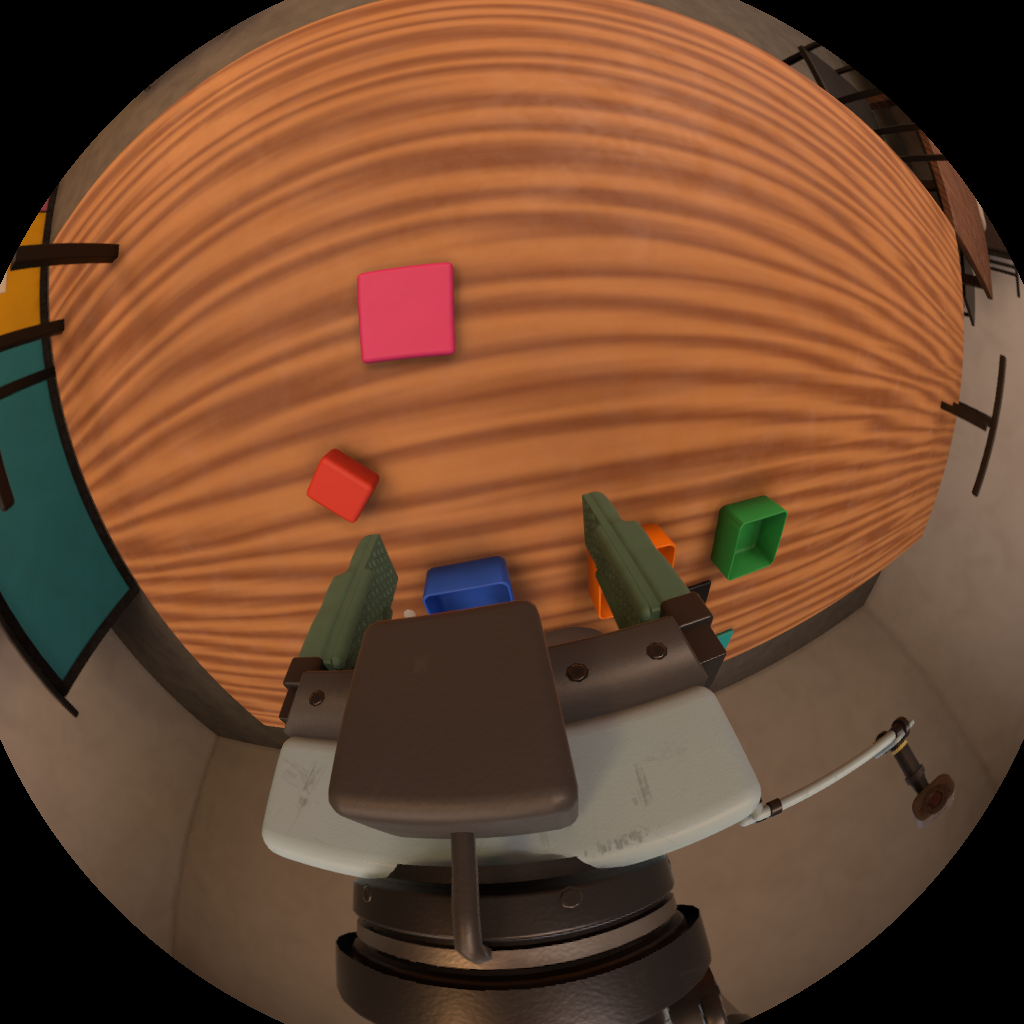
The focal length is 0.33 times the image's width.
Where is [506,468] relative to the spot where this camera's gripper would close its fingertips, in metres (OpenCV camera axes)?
(0.008, -0.056, 0.177)

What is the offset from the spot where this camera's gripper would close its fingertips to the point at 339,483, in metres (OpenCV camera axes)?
(-0.147, -0.039, 0.128)

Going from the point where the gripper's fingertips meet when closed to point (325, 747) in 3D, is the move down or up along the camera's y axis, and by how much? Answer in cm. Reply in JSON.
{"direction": "down", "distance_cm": 3.6}

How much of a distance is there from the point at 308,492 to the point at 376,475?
2.81 inches

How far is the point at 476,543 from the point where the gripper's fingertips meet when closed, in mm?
218

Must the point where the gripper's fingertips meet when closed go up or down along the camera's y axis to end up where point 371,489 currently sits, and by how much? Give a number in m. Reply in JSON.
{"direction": "up", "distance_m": 0.034}

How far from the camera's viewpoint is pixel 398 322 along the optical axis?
0.246 meters

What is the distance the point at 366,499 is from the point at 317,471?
0.055 meters

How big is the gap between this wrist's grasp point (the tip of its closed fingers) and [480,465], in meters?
0.183

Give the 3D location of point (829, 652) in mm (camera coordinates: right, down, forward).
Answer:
(3303, 1461, 2178)

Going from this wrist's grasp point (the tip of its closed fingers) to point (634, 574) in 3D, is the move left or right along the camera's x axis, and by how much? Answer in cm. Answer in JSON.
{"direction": "right", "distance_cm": 5.1}

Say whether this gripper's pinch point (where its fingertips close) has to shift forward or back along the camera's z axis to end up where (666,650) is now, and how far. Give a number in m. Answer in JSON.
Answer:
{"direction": "back", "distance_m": 0.095}

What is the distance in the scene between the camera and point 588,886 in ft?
0.080

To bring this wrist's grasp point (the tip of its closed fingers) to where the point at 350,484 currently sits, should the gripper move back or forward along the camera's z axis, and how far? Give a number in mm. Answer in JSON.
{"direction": "forward", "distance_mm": 130}

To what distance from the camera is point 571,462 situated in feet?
1.110

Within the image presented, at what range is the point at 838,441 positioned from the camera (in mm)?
360

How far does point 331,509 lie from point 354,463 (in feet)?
0.165

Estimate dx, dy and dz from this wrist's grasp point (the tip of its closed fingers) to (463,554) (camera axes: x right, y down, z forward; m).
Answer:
(-0.042, 0.035, 0.221)

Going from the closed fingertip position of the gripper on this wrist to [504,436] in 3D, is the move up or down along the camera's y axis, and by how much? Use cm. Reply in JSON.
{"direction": "up", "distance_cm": 8.5}

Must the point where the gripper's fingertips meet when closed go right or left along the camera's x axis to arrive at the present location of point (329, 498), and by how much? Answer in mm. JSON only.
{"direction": "left", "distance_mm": 162}
